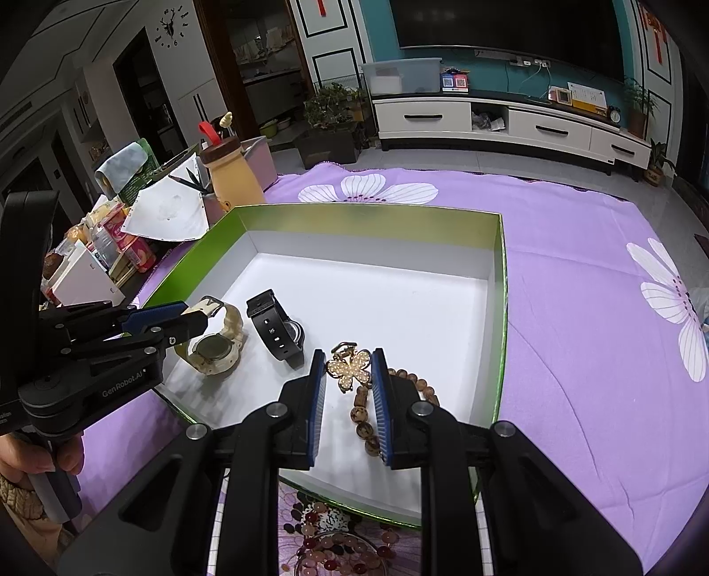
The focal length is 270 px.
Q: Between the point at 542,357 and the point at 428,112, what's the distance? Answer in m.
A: Straight line: 1.67m.
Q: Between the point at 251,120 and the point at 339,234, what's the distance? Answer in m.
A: Roughly 2.79m.
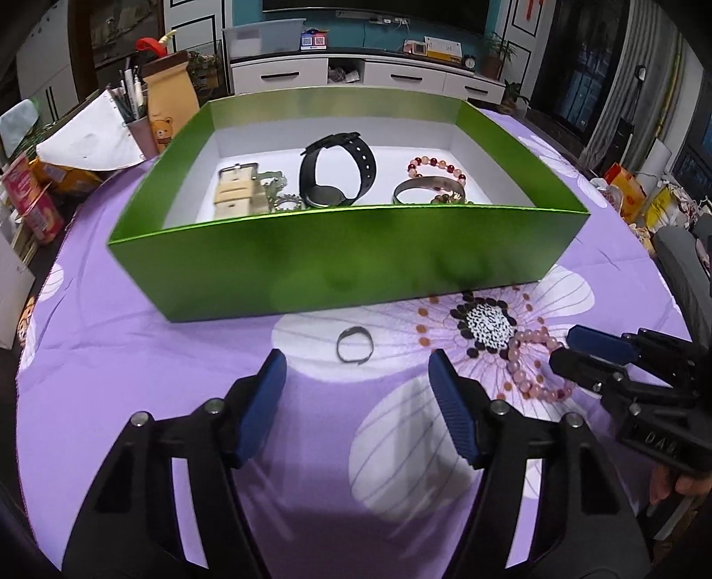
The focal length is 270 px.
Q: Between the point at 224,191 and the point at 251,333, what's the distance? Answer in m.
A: Straight line: 0.08m.
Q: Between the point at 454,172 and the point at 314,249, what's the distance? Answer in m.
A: Roughly 0.21m.
